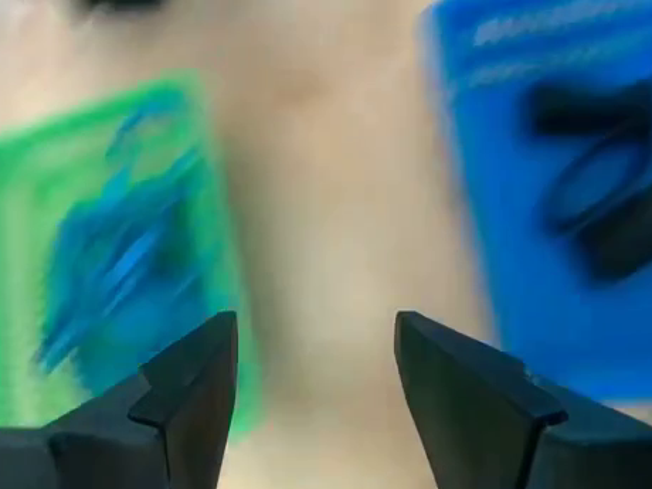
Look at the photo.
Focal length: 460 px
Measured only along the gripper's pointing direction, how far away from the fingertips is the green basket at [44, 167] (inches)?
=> 5.0 in.
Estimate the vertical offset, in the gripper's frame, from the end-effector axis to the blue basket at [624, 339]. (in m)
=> Move the gripper 0.036 m down.
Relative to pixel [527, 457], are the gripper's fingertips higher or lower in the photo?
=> In the photo, the gripper's fingertips appear higher than pixel [527, 457].
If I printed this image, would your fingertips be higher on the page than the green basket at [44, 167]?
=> No.
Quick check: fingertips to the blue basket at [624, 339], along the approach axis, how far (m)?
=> Something like 0.063 m.
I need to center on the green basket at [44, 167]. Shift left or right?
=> From what I can see, left.
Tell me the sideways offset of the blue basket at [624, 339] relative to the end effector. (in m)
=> 0.127 m right, more or less.
